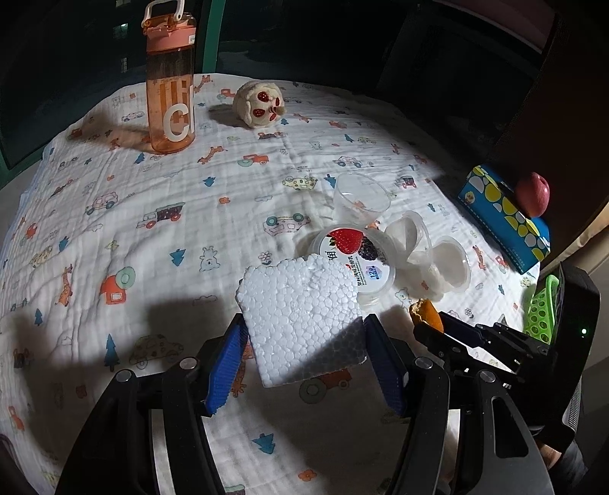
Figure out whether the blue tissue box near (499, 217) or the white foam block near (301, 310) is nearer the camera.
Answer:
white foam block
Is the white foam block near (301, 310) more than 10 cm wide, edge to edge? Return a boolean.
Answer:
false
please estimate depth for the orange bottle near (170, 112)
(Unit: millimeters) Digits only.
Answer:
230
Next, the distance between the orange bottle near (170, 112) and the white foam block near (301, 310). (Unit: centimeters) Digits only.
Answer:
30.6
